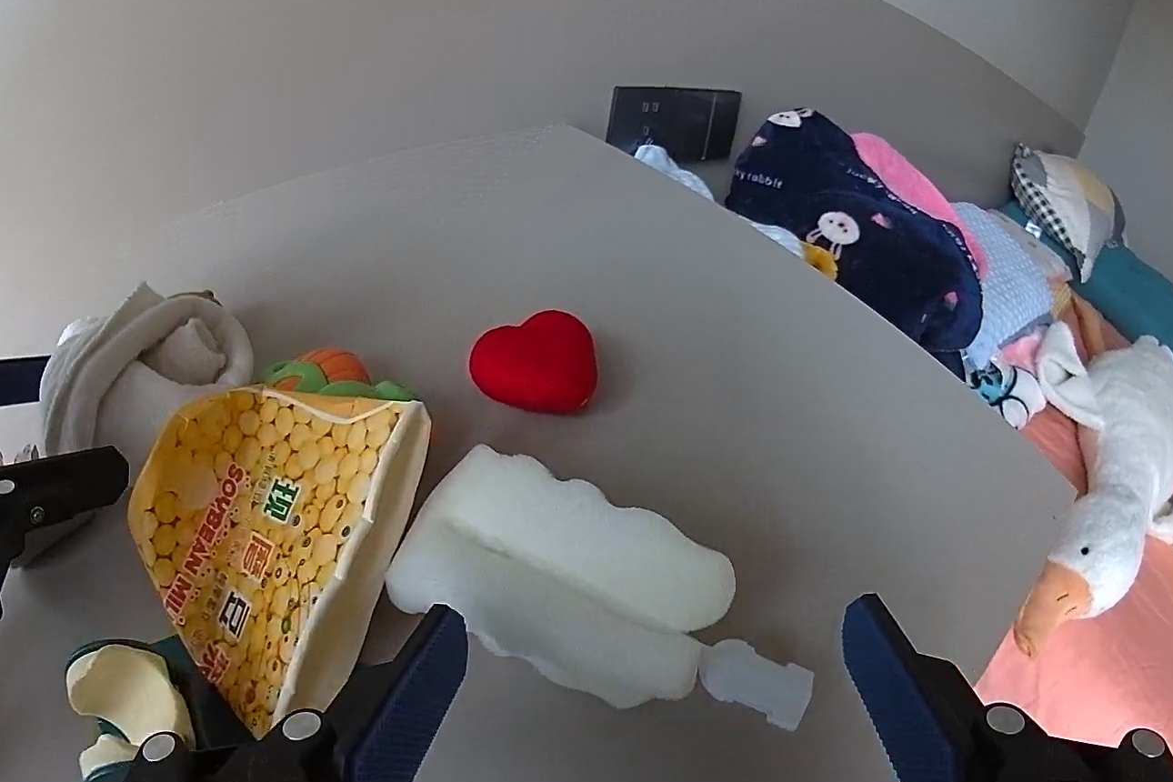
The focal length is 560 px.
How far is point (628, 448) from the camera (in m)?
0.201
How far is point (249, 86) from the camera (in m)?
0.241
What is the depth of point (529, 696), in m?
0.139
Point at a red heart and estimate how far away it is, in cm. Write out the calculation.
Position in the image: (541, 365)
Edge pixels: (469, 361), (596, 361)
Size in pixels = 596 − 469 = 127 px
Real size ≈ 4.6 cm
Depth = focal length × real size / size in pixels = 560 × 4.6 / 127 = 20.3 cm
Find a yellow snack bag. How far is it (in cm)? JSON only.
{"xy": [268, 504], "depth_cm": 13.2}
